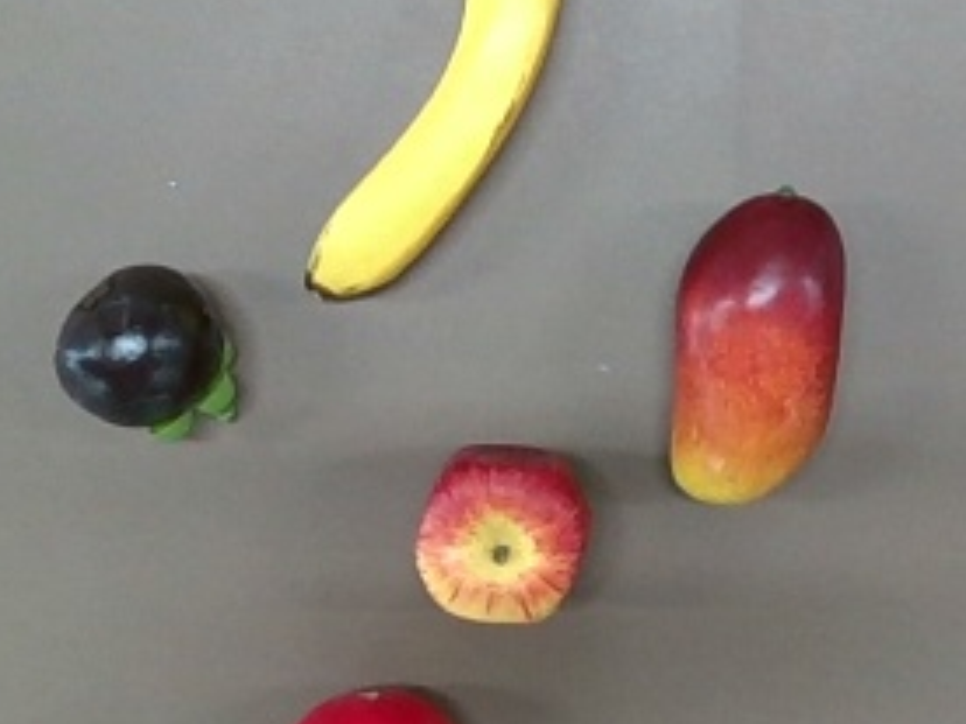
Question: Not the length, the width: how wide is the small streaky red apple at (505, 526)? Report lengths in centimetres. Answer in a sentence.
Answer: From the image, the width of the small streaky red apple at (505, 526) is estimated at 6.2 cm.

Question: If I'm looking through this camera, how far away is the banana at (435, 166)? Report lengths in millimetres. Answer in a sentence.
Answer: In this image, the depth of the banana at (435, 166) is roughly 507 mm.

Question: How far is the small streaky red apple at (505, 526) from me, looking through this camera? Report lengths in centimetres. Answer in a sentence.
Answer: The z-distance from the camera to the small streaky red apple at (505, 526) is 49.7 cm.

